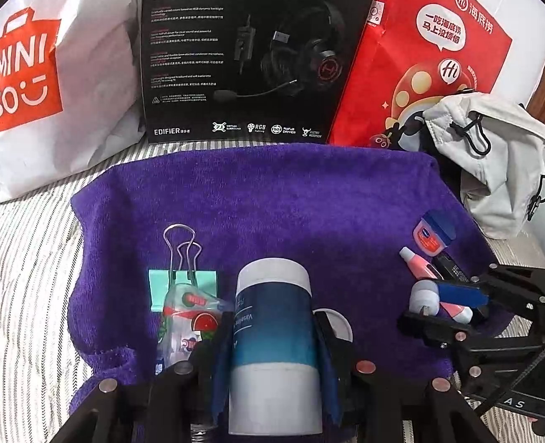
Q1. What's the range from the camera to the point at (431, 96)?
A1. About 0.229 m.

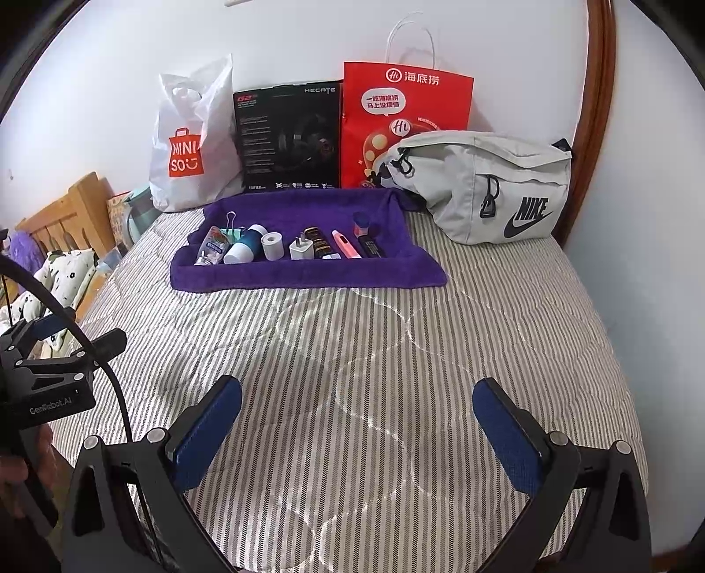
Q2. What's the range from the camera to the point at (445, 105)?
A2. About 0.365 m.

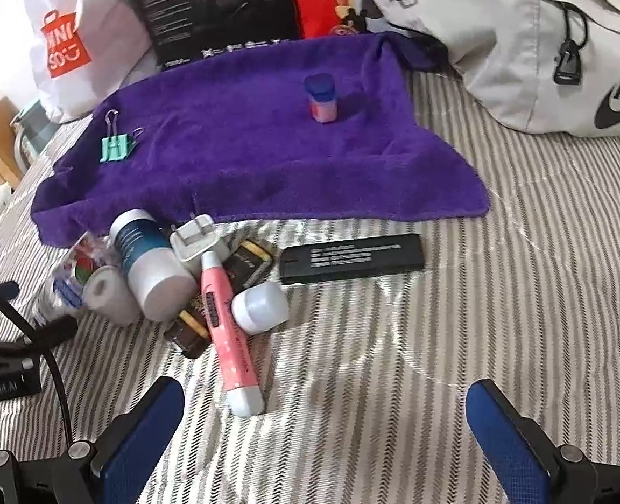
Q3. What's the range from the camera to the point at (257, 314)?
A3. About 0.157 m.

